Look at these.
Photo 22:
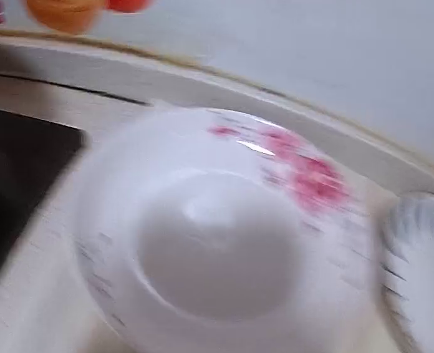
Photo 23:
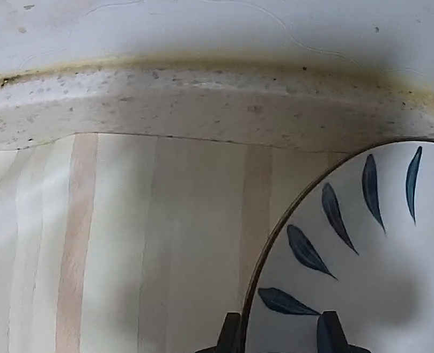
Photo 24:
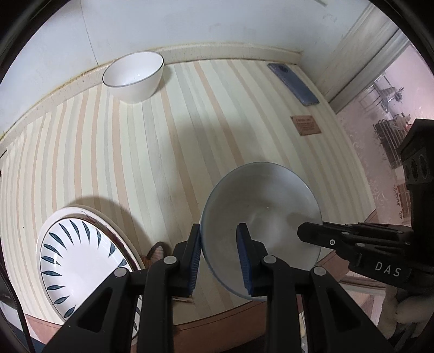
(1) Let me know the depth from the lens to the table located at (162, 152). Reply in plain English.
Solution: 22.7 cm or so.
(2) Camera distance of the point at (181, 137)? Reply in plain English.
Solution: It's about 23.8 cm away.
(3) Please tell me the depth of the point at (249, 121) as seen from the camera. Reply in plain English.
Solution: Maybe 26.9 cm.
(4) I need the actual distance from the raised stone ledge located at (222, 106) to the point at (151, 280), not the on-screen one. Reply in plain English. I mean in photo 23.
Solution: Approximately 8.7 cm.
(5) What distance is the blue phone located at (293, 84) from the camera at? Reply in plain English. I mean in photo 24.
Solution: It's about 31.4 cm away.
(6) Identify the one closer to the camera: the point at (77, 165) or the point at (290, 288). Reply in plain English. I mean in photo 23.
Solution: Closer: the point at (290, 288)
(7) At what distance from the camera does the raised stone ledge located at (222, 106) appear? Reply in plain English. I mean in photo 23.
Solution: Around 15.7 cm.
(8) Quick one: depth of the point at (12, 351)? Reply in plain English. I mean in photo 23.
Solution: Roughly 13.2 cm from the viewpoint.
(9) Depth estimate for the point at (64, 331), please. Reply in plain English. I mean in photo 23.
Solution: Close to 13.6 cm.
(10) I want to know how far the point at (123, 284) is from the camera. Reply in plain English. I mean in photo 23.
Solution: Roughly 14.5 cm.
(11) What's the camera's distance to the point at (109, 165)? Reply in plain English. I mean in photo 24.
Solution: 20.7 cm, roughly.
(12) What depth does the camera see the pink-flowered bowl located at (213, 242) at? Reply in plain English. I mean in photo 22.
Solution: Somewhere near 29.0 cm.
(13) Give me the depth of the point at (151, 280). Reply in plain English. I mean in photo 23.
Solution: Estimated at 14.5 cm.
